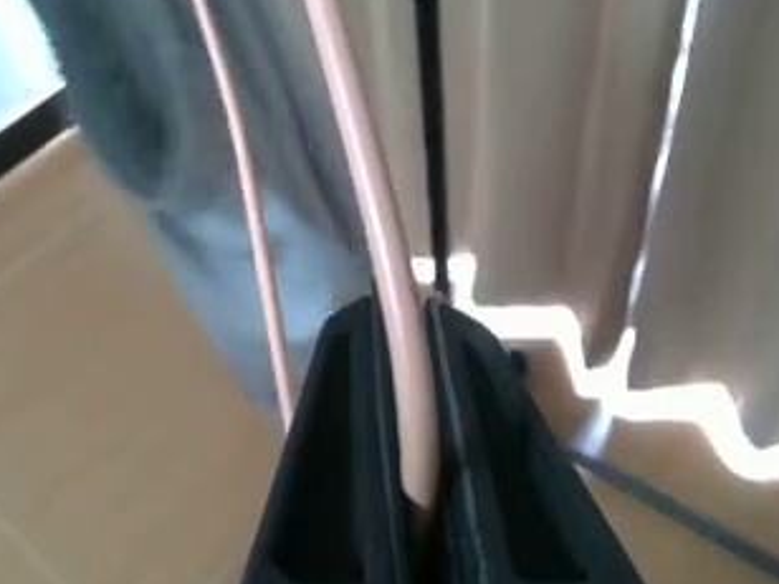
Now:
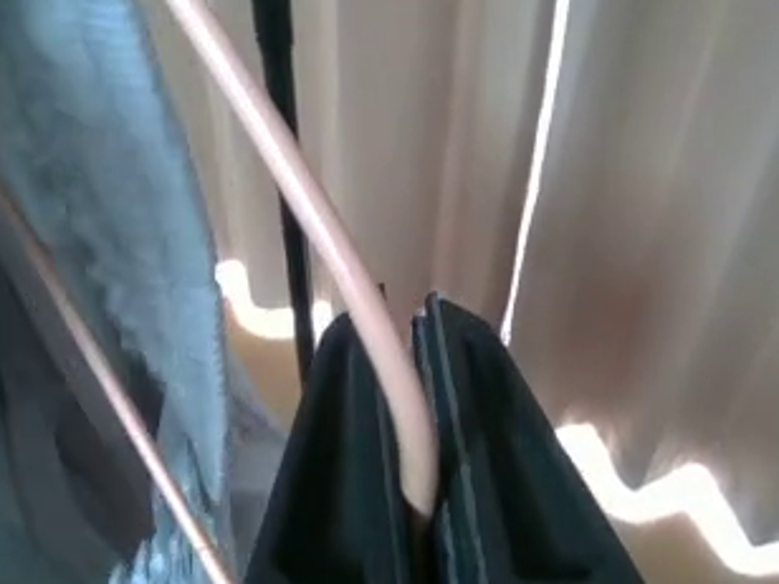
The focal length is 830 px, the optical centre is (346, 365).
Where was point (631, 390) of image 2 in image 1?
[756, 352]
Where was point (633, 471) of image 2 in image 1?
[760, 430]
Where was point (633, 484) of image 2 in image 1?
[759, 443]
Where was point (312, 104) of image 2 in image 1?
[456, 68]
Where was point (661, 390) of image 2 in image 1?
out of view
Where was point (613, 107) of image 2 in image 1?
[740, 63]
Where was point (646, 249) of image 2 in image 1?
[774, 204]
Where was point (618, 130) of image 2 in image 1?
[745, 85]
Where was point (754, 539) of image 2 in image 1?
out of view
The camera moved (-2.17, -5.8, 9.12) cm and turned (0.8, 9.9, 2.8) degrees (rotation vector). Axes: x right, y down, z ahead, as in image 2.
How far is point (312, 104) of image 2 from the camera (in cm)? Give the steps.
Same point in image 1: (456, 68)
Lens distortion: small
Corrected for the turn = (456, 68) rotated by (-0.8, -9.9, -2.8) degrees = (298, 81)
Shift in y = 81 - 104 = -23 px
Pixels from centre = 81 - 365 = -284 px
Depth = (focal length · move down - pixels from centre · move ahead) / shift = (830 · (-5.8) - (-284) · 9.12) / (-23) = (-4814 - (-2590.08)) / (-23) = -2223.92 / (-23) = 96.7 cm
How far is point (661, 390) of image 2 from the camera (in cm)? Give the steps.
Same point in image 1: out of view, so can't triangulate
Depth ≈ 105.3 cm
